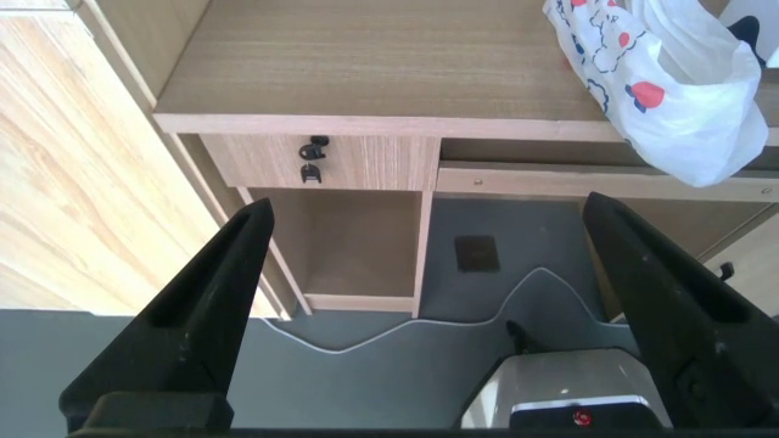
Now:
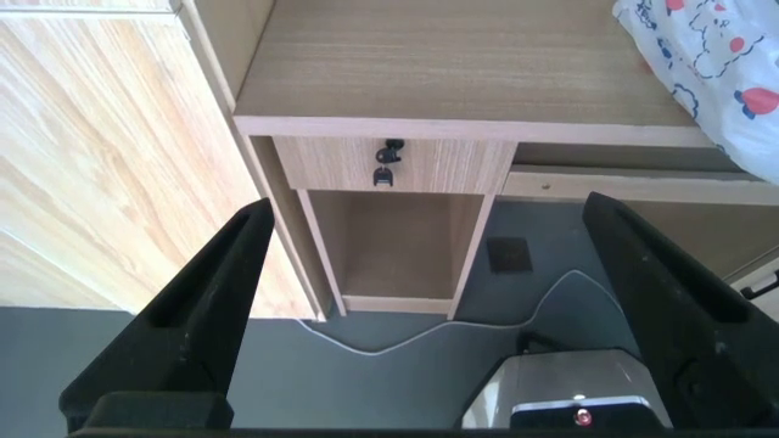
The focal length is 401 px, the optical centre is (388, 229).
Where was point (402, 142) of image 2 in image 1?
[326, 139]
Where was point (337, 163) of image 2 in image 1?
[268, 160]
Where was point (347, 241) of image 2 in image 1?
[311, 240]
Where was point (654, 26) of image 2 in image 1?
[568, 22]
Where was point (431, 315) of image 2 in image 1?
[396, 313]
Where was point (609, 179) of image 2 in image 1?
[539, 174]
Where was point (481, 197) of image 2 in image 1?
[419, 194]
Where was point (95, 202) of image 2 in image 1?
[34, 201]
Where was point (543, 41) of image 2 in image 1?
[470, 39]
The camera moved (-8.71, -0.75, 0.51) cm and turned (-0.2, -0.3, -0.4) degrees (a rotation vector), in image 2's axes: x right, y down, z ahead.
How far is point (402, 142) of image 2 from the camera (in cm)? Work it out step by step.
Match in image 1: (326, 139)
Lens distortion: small
Without the rotation = (326, 139) rotated by (0.2, 0.3, 0.4) degrees = (329, 137)
Disparity in x = 329 - 402 = -73 px
Pixels from centre = 329 - 388 = -59 px
Depth = (focal length * move right - pixels from centre * move ahead) / disparity = (401 * (-8.71) - (-59) * 0.51) / (-73) = (-3492.71 - (-30.09)) / (-73) = -3462.62 / (-73) = 47.4 cm
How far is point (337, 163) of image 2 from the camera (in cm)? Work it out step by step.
Match in image 1: (268, 160)
Lens distortion: small
Without the rotation = (268, 160) rotated by (0.2, 0.3, 0.4) degrees = (271, 158)
Disparity in x = 271 - 337 = -66 px
Pixels from centre = 271 - 388 = -117 px
Depth = (focal length * move right - pixels from centre * move ahead) / disparity = (401 * (-8.71) - (-117) * 0.51) / (-66) = (-3492.71 - (-59.67)) / (-66) = -3433.04 / (-66) = 52.0 cm
